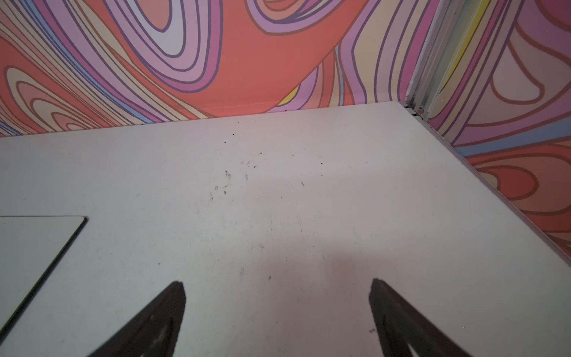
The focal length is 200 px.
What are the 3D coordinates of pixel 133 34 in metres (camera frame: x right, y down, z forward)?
(-0.231, -0.218, 0.324)

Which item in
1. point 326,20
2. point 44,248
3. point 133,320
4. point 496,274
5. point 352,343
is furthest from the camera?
point 326,20

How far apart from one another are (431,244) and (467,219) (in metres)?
0.05

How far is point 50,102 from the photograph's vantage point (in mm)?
388

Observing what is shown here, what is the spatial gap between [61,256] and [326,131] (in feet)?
1.17

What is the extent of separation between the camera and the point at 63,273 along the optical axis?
192mm

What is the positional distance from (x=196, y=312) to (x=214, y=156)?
19.4 cm

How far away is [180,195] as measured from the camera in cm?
25.0

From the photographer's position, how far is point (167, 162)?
299 mm

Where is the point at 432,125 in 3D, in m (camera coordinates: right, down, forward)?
(0.280, -0.088, 0.356)

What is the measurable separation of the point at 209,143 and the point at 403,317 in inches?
12.37

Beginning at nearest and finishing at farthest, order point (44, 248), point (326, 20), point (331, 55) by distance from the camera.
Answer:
point (44, 248) < point (326, 20) < point (331, 55)

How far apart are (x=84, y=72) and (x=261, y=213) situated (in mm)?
414

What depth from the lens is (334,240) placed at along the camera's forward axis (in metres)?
0.19

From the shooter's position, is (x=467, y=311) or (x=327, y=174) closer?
(x=467, y=311)

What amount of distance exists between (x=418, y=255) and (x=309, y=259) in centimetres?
9.7

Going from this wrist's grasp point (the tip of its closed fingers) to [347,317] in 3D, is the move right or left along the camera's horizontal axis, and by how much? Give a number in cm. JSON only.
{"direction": "right", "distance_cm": 5.5}

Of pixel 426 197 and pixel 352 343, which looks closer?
pixel 352 343

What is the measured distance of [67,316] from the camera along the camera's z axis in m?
0.17

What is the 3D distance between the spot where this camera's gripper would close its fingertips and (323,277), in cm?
9.1

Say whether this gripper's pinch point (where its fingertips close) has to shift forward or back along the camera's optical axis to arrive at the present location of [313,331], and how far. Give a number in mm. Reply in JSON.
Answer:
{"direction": "forward", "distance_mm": 51}

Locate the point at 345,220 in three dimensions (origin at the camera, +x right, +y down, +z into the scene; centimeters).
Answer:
(7.2, 4.2, 20.7)

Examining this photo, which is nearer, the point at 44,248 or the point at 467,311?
the point at 467,311

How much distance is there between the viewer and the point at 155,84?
373 millimetres

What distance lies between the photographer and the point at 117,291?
0.578 feet

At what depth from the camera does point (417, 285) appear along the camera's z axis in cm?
16.1

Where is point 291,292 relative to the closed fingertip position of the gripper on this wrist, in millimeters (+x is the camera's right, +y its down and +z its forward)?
(14, 38, 70)
